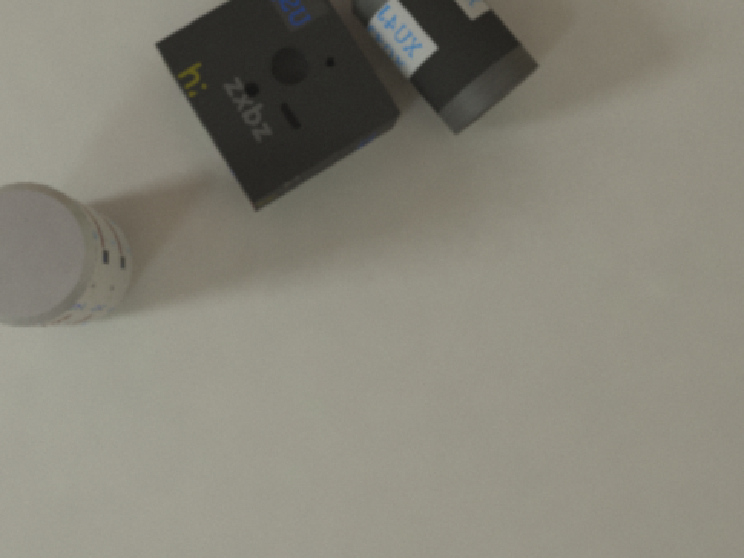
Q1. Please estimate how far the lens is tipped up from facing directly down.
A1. approximately 5°

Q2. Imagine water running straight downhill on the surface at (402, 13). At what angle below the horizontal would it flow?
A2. approximately 32°

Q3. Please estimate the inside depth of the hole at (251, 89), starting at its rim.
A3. approximately 0.4 inches

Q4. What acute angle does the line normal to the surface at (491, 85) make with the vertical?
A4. approximately 9°

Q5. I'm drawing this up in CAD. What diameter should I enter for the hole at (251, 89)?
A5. approximately 0.3 inches

